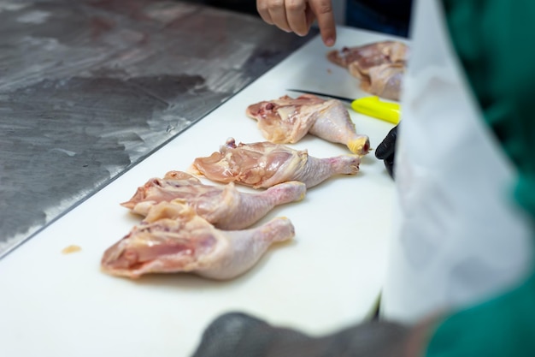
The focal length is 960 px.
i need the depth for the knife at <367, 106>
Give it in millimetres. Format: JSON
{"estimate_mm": 1724}

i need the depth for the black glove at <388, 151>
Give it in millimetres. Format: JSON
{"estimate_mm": 1505}

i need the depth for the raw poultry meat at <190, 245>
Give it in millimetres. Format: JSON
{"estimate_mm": 1286}

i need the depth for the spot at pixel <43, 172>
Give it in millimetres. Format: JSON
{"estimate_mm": 1504}

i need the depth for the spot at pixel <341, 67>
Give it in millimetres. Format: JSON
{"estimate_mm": 1930}

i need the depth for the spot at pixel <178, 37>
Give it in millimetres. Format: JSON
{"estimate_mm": 2093}

